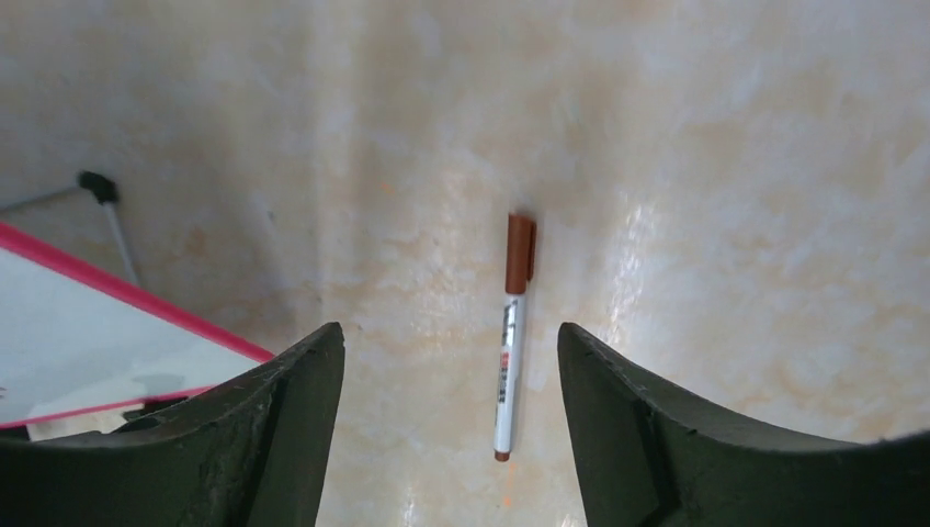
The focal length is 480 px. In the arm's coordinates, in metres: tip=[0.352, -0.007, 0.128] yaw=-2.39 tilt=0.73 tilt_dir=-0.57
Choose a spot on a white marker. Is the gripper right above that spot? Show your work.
White marker: at (521, 225)
Where the gripper would land: (499, 271)
Offset right in the picture: about 0.012 m
Offset up in the picture: about 0.026 m
Picture right, in the arm's axes = (cos(yaw), sin(yaw)) = (cos(-2.39), sin(-2.39)) = (-0.731, -0.683)
Picture up, in the arm's axes = (-sin(yaw), cos(yaw)) = (0.683, -0.731)
Move = offset right * picture right + offset up * picture up = 0.012 * (-0.731, -0.683) + 0.026 * (0.683, -0.731) = (0.009, -0.027) m
New position = tip + move = (0.352, -0.007) + (0.009, -0.027) = (0.361, -0.034) m
Distance to move = sqrt(0.009^2 + (-0.027)^2) = 0.028 m
Lined up (within 0.02 m)? 0.028 >= 0.02, so no
